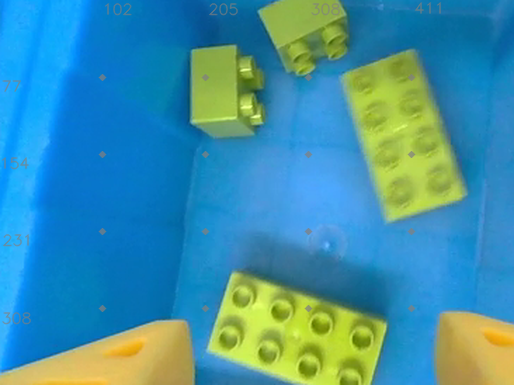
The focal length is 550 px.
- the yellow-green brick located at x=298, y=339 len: 0.06 metres.
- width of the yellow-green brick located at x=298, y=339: 0.03 metres.
